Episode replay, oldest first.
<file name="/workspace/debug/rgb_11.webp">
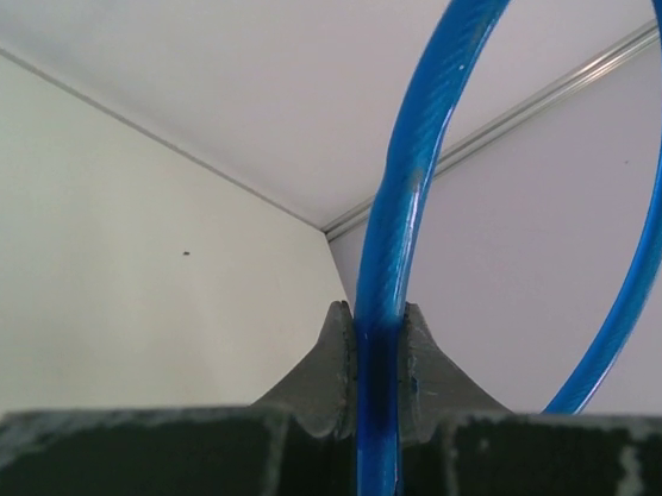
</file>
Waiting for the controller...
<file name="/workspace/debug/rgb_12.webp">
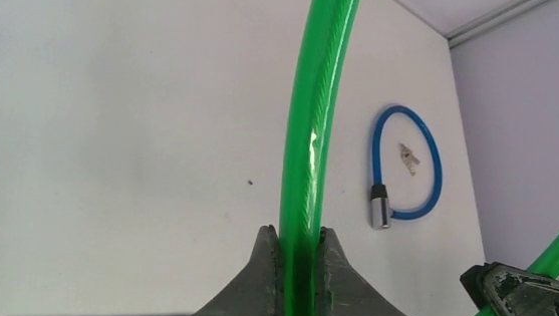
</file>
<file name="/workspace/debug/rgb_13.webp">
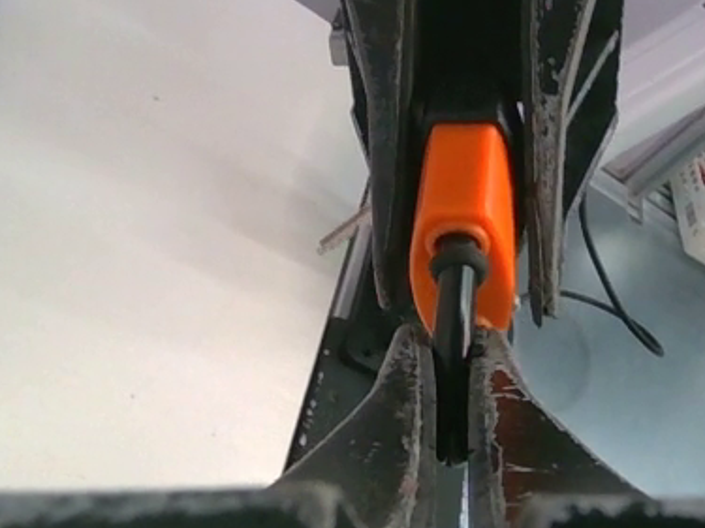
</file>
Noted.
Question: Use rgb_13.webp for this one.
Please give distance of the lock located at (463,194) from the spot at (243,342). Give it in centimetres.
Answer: They're about 38.9 cm apart.

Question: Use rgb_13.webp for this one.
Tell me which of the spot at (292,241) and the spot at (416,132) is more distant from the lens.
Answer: Probably the spot at (292,241).

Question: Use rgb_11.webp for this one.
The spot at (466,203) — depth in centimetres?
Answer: Roughly 96.4 cm.

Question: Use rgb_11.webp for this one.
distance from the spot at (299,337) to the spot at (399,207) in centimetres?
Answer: Just about 67.7 cm.

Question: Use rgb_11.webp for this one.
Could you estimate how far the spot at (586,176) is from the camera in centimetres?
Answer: 85.3 cm or so.

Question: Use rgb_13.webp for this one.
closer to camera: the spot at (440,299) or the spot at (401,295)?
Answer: The spot at (440,299) is closer.

